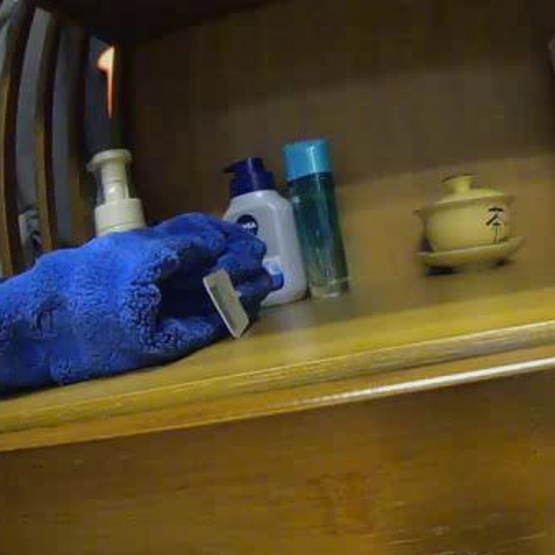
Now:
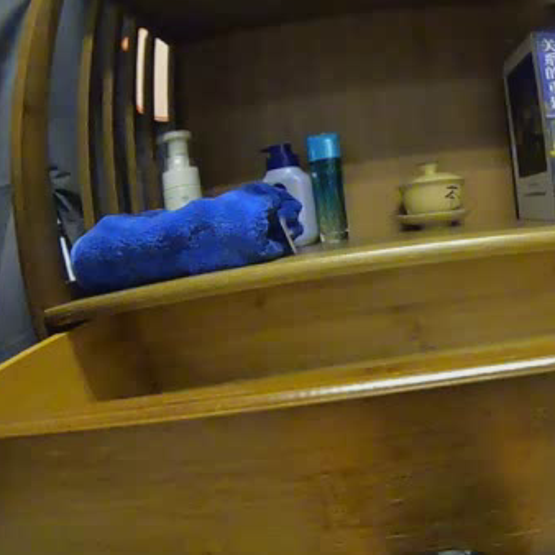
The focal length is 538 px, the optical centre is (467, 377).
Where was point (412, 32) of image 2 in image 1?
[425, 8]
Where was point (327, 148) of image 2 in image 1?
[311, 161]
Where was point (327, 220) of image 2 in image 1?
[319, 265]
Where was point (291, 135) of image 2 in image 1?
[265, 147]
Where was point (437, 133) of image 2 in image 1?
[468, 137]
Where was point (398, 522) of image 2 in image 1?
moved
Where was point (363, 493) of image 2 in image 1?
moved
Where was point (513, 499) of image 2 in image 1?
moved
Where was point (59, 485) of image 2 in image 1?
moved
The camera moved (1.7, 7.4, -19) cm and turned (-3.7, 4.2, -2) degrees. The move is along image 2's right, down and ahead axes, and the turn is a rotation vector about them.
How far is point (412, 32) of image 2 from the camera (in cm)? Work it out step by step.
Match in image 1: (425, 8)
Lens distortion: too large to triangulate
Estimated depth ~ 57.9 cm
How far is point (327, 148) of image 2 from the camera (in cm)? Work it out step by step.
Match in image 1: (311, 161)
Lens distortion: too large to triangulate
Estimated depth ~ 54.3 cm
